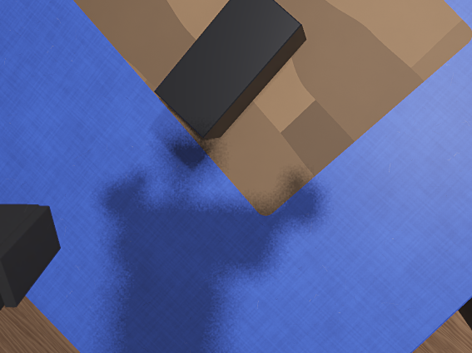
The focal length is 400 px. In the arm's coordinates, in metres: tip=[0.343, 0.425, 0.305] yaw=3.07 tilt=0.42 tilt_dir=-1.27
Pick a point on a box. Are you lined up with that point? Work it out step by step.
Box: at (231, 61)
Going straight down, the gripper lands at: (316, 160)
Gap right in the picture: about -0.057 m
Gap up in the picture: about 0.071 m
Picture right, in the arm's axes = (cos(yaw), sin(yaw)) = (cos(3.07), sin(3.07)) = (-0.997, 0.072)
Picture up, in the arm's axes = (-sin(yaw), cos(yaw)) = (-0.072, -0.997)
Move = gap right * picture right + gap up * picture up = -0.057 * (-0.997, 0.072) + 0.071 * (-0.072, -0.997) = (0.052, -0.075) m
New position = tip + move = (0.343, 0.425) + (0.052, -0.075) = (0.395, 0.350) m
Length of the move = sqrt(0.052^2 + (-0.075)^2) = 0.091 m
Lined up (within 0.02 m)? 0.091 >= 0.02, so no
